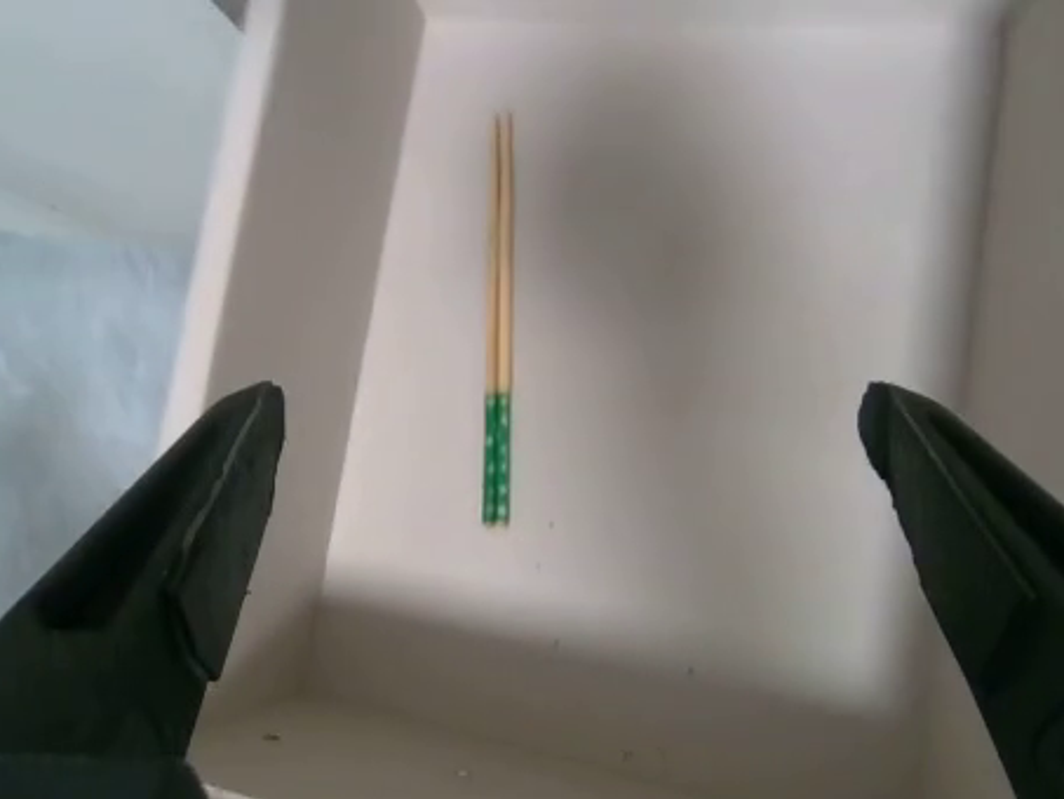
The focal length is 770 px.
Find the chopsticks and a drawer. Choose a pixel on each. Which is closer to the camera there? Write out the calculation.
Chopsticks: pixel (496, 306), depth: about 45.3 cm
Drawer: pixel (294, 306), depth: about 40.3 cm
Comparison: 40.3 < 45.3
Closer: drawer
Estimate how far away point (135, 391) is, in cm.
91.2
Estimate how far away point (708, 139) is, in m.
0.408
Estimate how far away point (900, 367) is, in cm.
36.9
